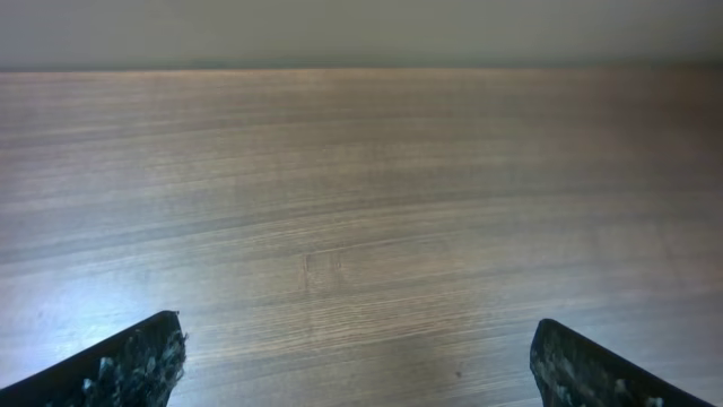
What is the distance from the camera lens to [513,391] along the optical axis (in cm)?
38.1

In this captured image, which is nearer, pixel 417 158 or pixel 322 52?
pixel 417 158

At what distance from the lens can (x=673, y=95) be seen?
2.057 feet

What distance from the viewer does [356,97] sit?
1.717 feet

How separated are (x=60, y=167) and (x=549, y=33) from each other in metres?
0.691

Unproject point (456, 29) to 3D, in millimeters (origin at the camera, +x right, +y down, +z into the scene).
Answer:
(138, -254, 530)

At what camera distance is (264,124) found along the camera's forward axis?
0.482 m

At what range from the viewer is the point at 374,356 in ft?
1.239

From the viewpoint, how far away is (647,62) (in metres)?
0.657

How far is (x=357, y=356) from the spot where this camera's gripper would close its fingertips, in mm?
306

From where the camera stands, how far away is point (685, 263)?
18.93 inches

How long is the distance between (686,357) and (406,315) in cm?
33.7

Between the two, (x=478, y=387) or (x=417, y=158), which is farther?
(x=417, y=158)

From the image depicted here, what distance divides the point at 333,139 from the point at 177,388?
32.7 cm

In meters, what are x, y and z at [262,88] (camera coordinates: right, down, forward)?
(-0.138, -0.161, 0.507)

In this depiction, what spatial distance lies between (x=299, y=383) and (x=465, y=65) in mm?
521

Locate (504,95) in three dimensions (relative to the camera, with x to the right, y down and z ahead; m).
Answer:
(0.221, -0.169, 0.567)

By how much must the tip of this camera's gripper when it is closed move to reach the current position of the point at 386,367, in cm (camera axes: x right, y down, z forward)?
(2.7, 13.4, 27.9)

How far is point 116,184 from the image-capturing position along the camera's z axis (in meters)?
0.419

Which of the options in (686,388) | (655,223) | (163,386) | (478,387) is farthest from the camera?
(655,223)

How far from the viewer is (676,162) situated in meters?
0.559

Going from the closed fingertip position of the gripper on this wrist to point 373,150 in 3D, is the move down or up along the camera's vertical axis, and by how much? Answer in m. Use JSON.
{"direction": "up", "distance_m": 0.105}

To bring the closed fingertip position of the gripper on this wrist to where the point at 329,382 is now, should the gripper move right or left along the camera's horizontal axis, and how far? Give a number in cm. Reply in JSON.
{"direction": "left", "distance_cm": 3.1}

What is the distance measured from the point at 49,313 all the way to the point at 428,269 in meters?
0.391

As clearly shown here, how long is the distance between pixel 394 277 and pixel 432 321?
0.205 ft

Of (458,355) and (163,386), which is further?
(458,355)

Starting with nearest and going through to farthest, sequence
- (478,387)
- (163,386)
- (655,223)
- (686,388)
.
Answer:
1. (163,386)
2. (478,387)
3. (686,388)
4. (655,223)
